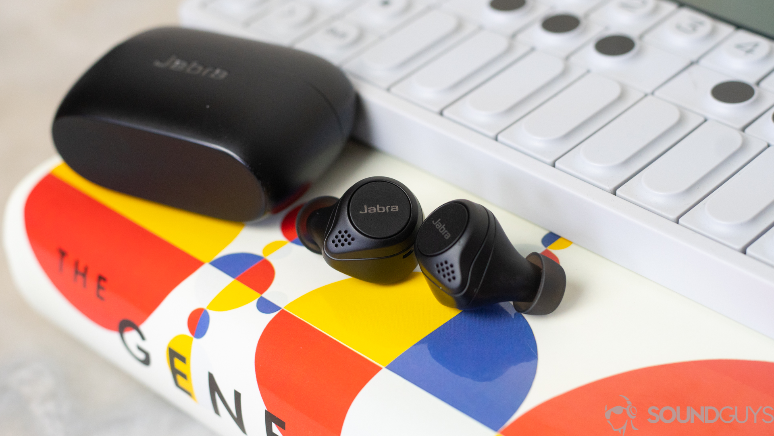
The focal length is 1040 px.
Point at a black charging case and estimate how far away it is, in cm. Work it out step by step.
Position in the image: (206, 122)
Edge pixels: (55, 120), (352, 122)
Size in the image = √((352 − 55)² + (122 − 120)²) = 297 px
Real size ≈ 5.3 cm
Depth = focal length × real size / size in the image = 1040 × 5.3 / 297 = 18.6 cm
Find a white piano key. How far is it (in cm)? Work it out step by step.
Position in the image: (691, 169)
Edge pixels: (632, 202), (752, 137)
Size in the image = √((752 − 632)² + (202 − 137)²) = 136 px
Real size ≈ 2.2 cm
Depth = focal length × real size / size in the image = 1040 × 2.2 / 136 = 16.8 cm
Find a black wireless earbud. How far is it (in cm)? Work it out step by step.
Position in the image: (483, 263)
Edge pixels: (420, 230), (561, 300)
Size in the image = √((561 − 420)² + (300 − 230)²) = 157 px
Real size ≈ 2.4 cm
Depth = focal length × real size / size in the image = 1040 × 2.4 / 157 = 15.9 cm
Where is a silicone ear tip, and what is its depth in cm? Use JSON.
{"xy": [546, 287], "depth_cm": 16.3}
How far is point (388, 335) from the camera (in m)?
0.17
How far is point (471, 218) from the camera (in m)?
0.16
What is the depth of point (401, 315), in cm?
16.9
